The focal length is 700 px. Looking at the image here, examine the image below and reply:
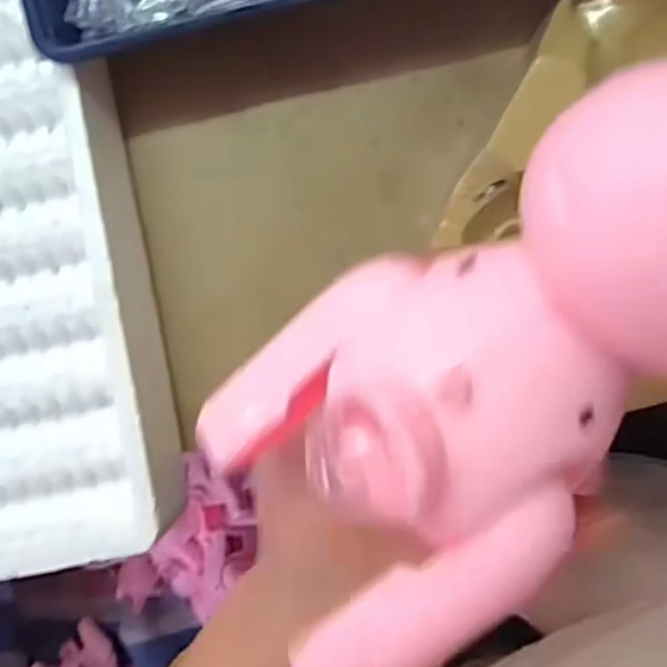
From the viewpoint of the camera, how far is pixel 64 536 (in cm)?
33.2

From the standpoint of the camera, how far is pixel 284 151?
0.32 m

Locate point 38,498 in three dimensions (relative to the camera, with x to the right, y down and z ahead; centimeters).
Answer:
(-13.6, 7.1, 35.8)

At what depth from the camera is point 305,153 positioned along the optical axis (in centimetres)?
32.1

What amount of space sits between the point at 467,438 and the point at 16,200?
0.28 m

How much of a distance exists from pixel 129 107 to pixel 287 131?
7.9 cm

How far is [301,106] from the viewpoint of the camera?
1.037 ft

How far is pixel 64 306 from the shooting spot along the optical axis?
31.7cm

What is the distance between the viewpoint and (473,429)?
139 millimetres

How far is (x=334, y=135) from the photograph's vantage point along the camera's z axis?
315 mm

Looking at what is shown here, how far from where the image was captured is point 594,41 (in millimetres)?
275

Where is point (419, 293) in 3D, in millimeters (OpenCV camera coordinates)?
(19, -10, 153)

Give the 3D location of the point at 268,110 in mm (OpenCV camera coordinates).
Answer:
(-30, -108, 321)

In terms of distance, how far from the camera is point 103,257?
0.30 meters
